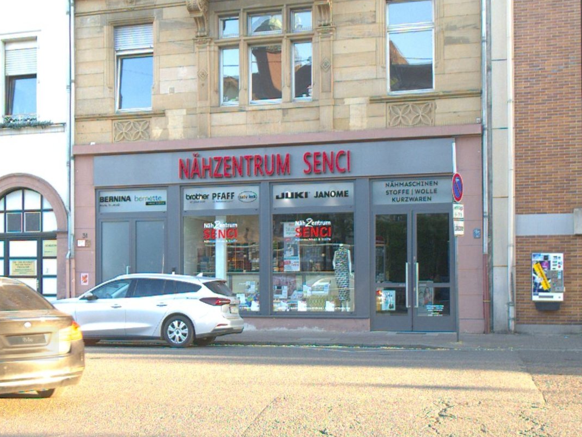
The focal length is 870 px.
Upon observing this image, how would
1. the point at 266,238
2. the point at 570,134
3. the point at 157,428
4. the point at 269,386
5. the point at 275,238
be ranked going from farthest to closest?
the point at 275,238 → the point at 266,238 → the point at 570,134 → the point at 269,386 → the point at 157,428

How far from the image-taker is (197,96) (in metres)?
22.5

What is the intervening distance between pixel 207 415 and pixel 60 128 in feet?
52.9

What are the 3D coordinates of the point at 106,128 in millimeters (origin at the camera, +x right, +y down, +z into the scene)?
(-4908, -2281, 23034)

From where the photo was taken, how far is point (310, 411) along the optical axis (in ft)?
29.4

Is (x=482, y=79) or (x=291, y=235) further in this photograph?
(x=291, y=235)

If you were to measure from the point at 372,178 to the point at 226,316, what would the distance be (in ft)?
18.5

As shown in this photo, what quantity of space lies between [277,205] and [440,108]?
4.49 meters

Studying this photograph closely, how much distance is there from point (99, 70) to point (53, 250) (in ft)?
15.7

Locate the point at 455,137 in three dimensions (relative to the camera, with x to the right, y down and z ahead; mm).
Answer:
(3824, -1791, 20885)

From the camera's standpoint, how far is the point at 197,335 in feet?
57.7

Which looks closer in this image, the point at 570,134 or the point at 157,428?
the point at 157,428

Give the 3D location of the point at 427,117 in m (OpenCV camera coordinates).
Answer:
(3.23, -2.27, 21.18)

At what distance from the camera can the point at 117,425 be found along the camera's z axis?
821cm

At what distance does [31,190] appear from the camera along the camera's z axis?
23.6 meters

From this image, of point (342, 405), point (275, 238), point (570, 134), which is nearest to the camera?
point (342, 405)

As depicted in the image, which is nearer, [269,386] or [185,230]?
[269,386]

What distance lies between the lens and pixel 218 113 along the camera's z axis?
22332 millimetres

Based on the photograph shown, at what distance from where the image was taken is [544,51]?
67.6 ft

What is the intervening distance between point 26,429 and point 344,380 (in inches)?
175

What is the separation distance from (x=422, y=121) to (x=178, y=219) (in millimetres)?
6511

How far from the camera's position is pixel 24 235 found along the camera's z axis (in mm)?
23604

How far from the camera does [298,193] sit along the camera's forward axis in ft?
71.3
